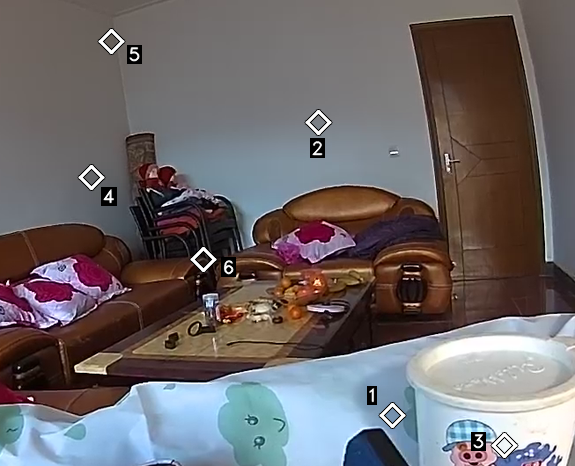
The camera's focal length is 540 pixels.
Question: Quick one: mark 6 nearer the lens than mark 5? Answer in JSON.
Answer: {"value": true}

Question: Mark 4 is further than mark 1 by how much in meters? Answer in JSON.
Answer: {"value_m": 3.82}

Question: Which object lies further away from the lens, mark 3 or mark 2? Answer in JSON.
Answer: {"value": "mark 2"}

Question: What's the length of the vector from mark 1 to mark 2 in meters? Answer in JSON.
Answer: {"value_m": 4.26}

